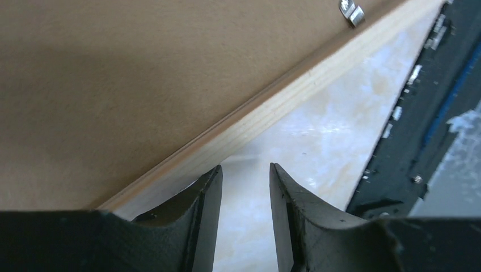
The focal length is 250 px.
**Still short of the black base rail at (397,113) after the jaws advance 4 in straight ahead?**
no

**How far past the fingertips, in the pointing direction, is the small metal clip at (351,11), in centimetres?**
~5.5 cm

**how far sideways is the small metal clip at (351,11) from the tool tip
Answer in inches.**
right 2.3 in

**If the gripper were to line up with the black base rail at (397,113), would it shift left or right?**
right

